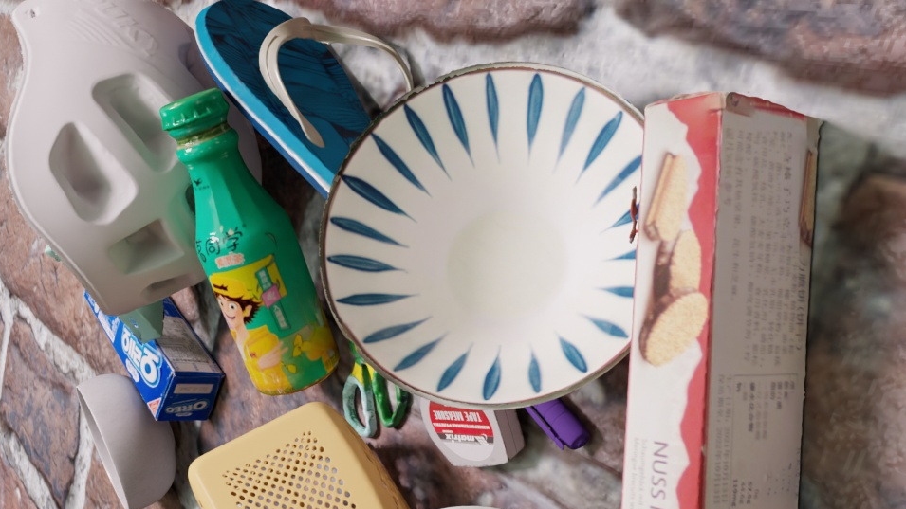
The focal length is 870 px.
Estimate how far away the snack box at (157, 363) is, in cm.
85.1
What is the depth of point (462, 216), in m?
0.417
